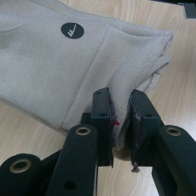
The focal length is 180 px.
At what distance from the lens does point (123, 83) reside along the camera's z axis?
0.349 ft

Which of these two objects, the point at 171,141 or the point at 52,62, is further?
the point at 52,62

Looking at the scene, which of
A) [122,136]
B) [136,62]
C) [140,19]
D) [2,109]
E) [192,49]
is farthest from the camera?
[140,19]

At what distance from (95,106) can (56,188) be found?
0.154 ft

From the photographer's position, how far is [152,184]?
0.640 feet

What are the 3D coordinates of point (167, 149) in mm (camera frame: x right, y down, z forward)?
(25, 19, 63)

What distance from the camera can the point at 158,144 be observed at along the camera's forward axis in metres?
0.07

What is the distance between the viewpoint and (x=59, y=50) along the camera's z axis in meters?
0.14

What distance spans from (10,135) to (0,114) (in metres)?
0.04

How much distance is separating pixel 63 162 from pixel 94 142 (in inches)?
0.54

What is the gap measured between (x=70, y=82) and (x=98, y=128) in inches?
2.45

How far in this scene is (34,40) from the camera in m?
0.14

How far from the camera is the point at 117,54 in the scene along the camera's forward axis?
0.14m

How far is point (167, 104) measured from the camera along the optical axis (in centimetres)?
24.2

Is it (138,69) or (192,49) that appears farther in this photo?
(192,49)

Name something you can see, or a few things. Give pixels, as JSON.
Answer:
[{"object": "round black logo", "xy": [73, 30]}]

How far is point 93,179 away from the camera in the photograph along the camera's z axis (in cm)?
5.0

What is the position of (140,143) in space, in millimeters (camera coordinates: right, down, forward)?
(19, 20, 78)
